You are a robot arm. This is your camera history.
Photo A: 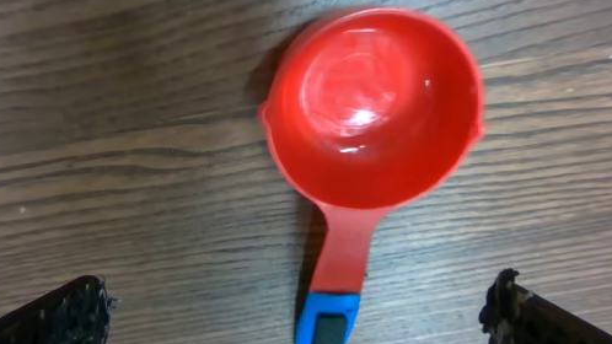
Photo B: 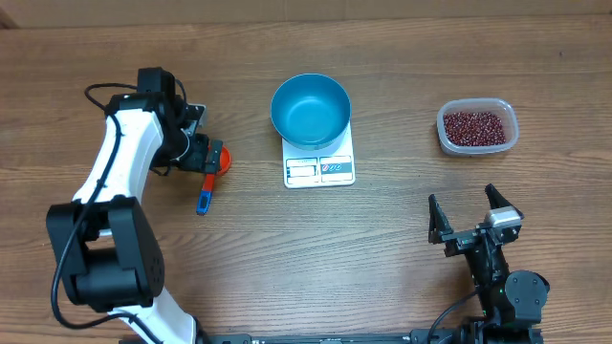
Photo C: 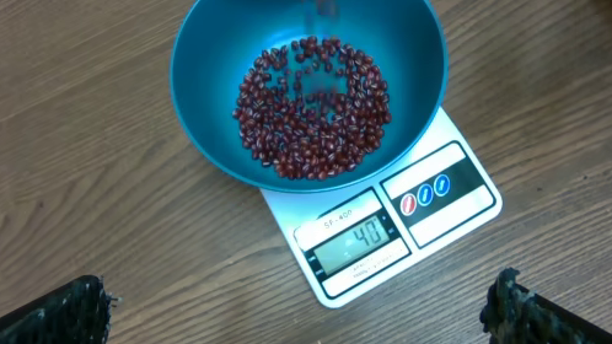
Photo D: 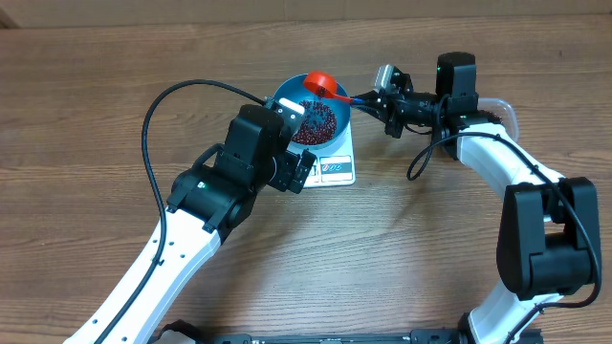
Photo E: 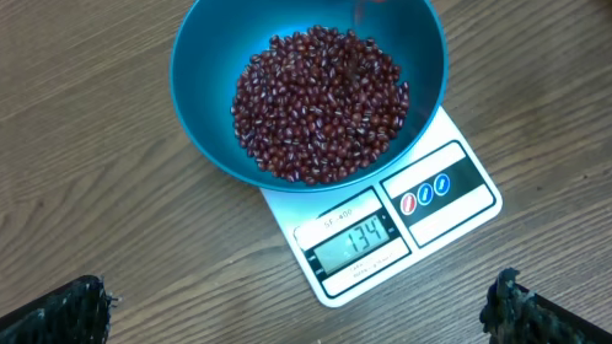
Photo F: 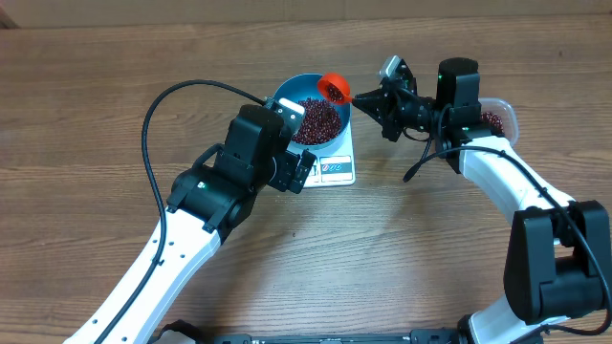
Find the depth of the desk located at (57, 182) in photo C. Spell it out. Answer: thirty-four centimetres
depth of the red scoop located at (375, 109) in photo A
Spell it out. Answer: fourteen centimetres
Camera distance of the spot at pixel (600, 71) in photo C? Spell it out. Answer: thirty-three centimetres
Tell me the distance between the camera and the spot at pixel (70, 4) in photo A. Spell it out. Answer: thirteen centimetres
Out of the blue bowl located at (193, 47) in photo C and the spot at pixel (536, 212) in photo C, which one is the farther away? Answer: the spot at pixel (536, 212) in photo C
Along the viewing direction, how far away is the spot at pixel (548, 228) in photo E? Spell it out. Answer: thirty centimetres
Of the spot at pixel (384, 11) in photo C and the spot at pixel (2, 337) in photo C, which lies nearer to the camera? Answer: the spot at pixel (2, 337) in photo C
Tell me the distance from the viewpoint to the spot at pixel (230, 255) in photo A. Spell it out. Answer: seventeen centimetres
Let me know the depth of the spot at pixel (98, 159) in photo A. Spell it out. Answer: fifteen centimetres
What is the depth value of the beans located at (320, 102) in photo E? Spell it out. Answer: twenty-eight centimetres
